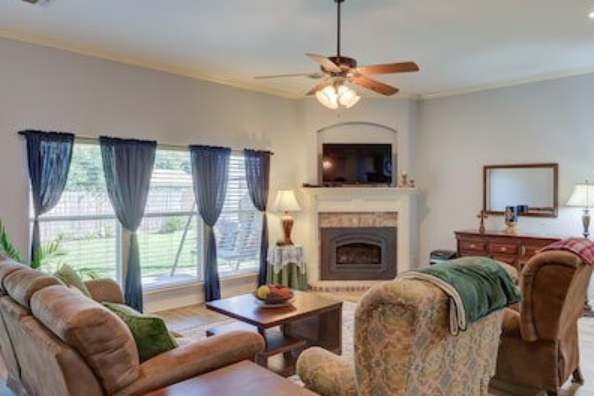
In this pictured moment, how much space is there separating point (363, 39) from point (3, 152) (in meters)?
3.64

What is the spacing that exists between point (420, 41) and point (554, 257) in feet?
8.45

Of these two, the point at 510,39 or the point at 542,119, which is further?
the point at 542,119

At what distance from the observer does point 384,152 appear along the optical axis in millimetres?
6442

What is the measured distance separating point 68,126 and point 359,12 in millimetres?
3246

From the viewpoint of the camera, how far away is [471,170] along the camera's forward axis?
6.01 meters

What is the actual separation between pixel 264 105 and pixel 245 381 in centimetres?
486

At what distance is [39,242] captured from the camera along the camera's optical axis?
15.3 ft

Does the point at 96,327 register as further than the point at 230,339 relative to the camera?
No

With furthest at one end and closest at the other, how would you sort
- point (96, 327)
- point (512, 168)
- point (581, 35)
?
1. point (512, 168)
2. point (581, 35)
3. point (96, 327)

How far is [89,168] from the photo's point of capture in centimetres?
500

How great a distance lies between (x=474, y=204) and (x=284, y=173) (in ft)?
9.33

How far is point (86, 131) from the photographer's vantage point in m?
4.89

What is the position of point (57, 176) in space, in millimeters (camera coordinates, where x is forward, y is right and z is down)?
(4690, -2403, -227)

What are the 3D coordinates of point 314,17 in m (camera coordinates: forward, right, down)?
(3.73, 0.17, -1.58)

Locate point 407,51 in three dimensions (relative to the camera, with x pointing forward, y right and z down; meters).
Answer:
(4.54, 1.21, -1.59)

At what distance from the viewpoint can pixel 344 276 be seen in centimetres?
641

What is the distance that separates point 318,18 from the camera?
148 inches

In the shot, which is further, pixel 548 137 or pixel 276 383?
pixel 548 137

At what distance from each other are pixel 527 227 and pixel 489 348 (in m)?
3.90

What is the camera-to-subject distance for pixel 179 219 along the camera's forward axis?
5.67 m

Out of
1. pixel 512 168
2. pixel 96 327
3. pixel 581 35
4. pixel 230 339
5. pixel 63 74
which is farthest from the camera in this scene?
pixel 512 168

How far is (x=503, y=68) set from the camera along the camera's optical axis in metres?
5.05
